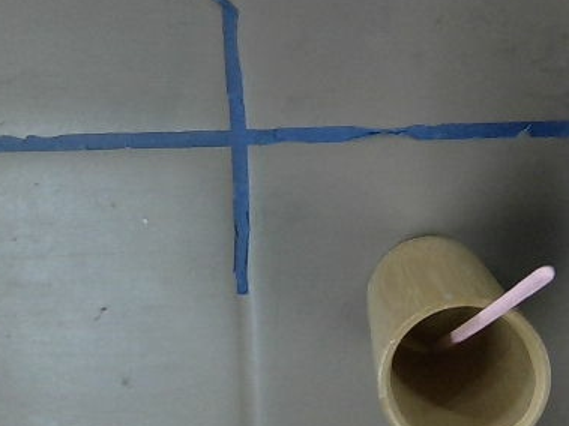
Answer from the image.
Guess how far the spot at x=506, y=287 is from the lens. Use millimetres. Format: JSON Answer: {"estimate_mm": 436}
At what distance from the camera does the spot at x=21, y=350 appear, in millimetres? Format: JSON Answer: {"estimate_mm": 477}
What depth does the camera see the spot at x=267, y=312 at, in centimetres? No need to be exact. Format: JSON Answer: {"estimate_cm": 45}
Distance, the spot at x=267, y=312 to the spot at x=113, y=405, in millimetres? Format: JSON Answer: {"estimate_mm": 125}
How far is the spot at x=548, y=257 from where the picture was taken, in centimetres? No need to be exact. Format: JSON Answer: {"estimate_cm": 43}
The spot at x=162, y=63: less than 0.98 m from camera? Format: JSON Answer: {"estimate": true}
